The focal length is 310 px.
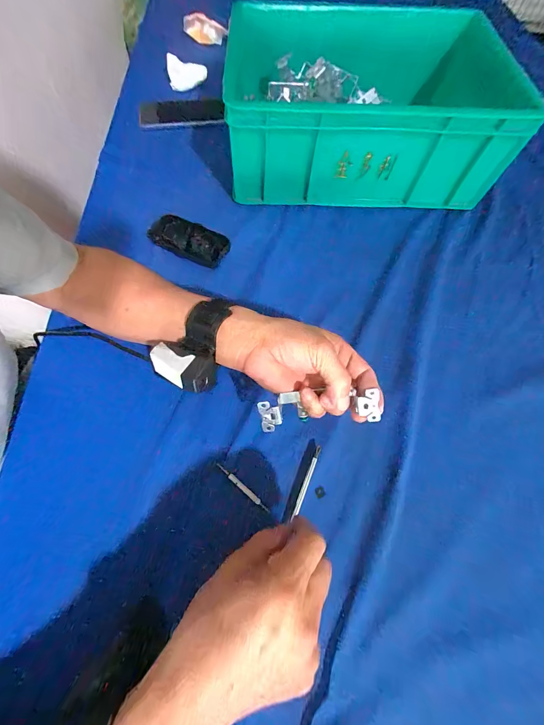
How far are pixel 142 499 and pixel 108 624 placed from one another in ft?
0.344

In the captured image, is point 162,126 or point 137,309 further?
point 162,126

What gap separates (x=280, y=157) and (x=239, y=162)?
2.32 inches

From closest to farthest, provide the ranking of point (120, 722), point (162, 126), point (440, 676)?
point (120, 722), point (440, 676), point (162, 126)

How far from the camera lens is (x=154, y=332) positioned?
31.8 cm

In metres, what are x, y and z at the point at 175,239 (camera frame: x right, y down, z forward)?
(-0.140, -0.181, 0.431)

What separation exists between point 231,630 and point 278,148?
495 millimetres

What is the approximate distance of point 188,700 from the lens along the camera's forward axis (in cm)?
19.0

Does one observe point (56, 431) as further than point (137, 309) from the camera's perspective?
Yes

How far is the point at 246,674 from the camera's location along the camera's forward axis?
19.3cm

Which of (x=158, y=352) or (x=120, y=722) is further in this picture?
(x=158, y=352)

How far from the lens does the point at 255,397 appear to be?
1.190ft

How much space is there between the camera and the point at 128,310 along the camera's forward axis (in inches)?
12.48

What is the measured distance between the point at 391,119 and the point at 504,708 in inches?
23.18

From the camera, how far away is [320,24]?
482mm

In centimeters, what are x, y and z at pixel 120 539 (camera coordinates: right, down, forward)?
(-16.0, 18.4, 33.4)

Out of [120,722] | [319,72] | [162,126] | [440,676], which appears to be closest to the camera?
[120,722]

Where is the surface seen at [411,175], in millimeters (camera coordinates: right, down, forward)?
(206, -278, 443)

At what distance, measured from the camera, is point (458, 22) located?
46.6 cm

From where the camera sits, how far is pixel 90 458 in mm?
376

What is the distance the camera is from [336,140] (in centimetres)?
38.8

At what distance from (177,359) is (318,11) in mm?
613

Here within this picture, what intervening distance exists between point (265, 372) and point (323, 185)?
13.13 inches
